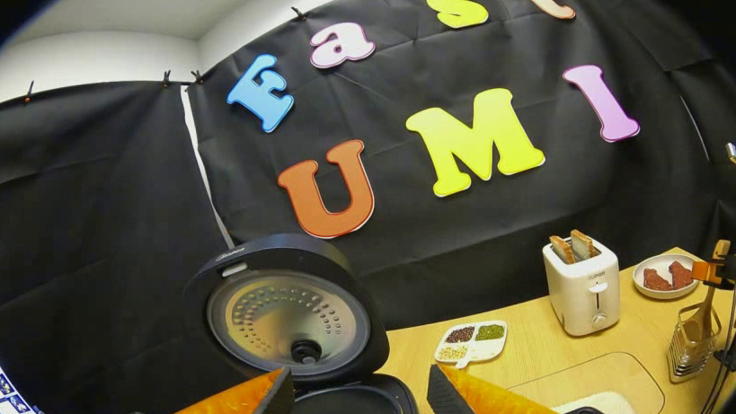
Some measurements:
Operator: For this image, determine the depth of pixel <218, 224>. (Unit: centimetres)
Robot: About 101.0 cm from the camera.
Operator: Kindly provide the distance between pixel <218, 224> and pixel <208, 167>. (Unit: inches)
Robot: About 10.3 in apart.
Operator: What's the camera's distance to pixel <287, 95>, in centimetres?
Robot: About 93.4 cm.
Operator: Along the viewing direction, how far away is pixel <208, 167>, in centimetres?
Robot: It's roughly 100.6 cm from the lens.
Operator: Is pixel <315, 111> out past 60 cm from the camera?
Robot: yes
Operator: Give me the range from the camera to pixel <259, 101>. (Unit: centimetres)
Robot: I'd estimate 95.4 cm.
